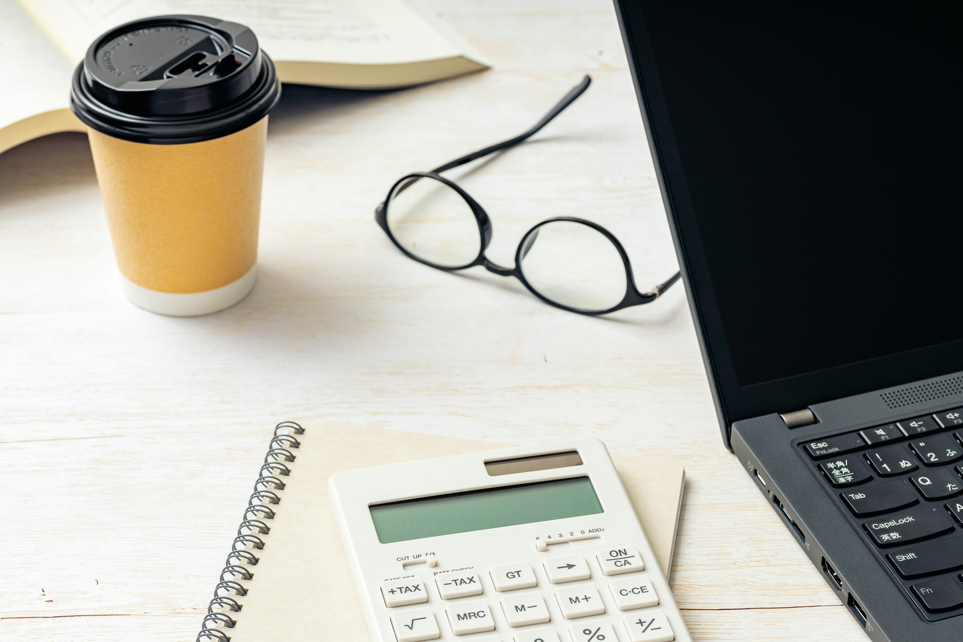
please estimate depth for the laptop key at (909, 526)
44.8 cm

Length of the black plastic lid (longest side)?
7.7 cm

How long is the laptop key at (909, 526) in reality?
2.8 cm

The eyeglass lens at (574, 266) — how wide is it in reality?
5.0 cm

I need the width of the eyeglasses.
12.9 cm

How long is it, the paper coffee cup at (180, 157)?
11.5 cm

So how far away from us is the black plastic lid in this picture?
48.7 cm

